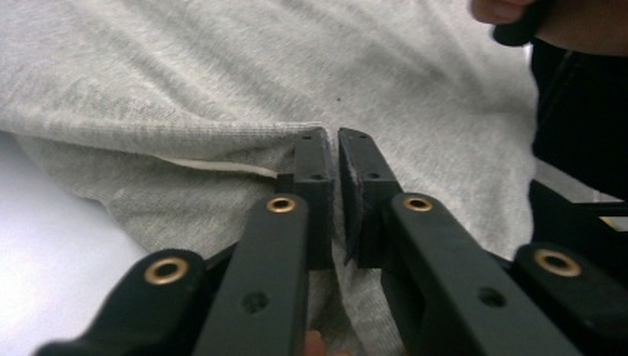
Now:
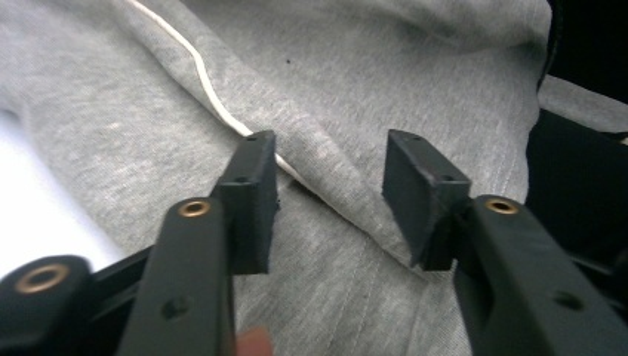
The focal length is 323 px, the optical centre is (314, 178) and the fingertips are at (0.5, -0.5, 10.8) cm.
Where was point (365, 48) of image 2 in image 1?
[398, 98]
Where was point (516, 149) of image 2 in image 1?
[522, 194]
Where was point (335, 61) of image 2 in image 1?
[376, 105]
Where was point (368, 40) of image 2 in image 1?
[400, 92]
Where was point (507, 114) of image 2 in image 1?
[516, 165]
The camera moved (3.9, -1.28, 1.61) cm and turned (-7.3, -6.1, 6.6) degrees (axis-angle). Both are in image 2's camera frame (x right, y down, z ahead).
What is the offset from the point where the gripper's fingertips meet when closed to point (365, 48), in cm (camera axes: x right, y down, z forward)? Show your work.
Same point in image 1: (398, 98)
Lens distortion: small
Corrected for the turn = (398, 98) rotated by (7.3, 6.1, -6.6) degrees = (427, 37)
Parallax in x = 427 − 365 = 62 px
Pixels from centre = 427 − 314 = 113 px
Depth = (focal length × move right − pixels from centre × move ahead) / parallax = (323 × 3.9 − 113 × 1.61) / 62 = (1259.7 − 181.93) / 62 = 1077.77 / 62 = 17.4 cm
Right of the camera = (x − centre x) × depth / focal length = (365 − 314) × 17.4 / 323 = 2.7 cm
Down from the camera = (y − centre y) × depth / focal length = (48 − 178) × 17.4 / 323 = -7.0 cm
Offset = (right, down, depth) − fingertips = (2.7, -7.0, 17.4) − (0.5, -0.5, 10.8) = (2.2, -6.5, 6.6) cm
Between the fingers? no
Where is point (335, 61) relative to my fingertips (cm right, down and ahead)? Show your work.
Same point in image 1: (376, 105)
Lens distortion: small
Corrected for the turn = (376, 105) rotated by (7.3, 6.1, -6.6) degrees = (404, 48)
Parallax in x = 404 − 335 = 69 px
Pixels from centre = 404 − 314 = 90 px
Depth = (focal length × move right − pixels from centre × move ahead) / parallax = (323 × 3.9 − 90 × 1.61) / 69 = (1259.7 − 144.9) / 69 = 1114.8 / 69 = 16.2 cm
Right of the camera = (x − centre x) × depth / focal length = (335 − 314) × 16.2 / 323 = 1.1 cm
Down from the camera = (y − centre y) × depth / focal length = (61 − 178) × 16.2 / 323 = -5.9 cm
Offset = (right, down, depth) − fingertips = (1.1, -5.9, 16.2) − (0.5, -0.5, 10.8) = (0.6, -5.4, 5.4) cm
Between the fingers? no
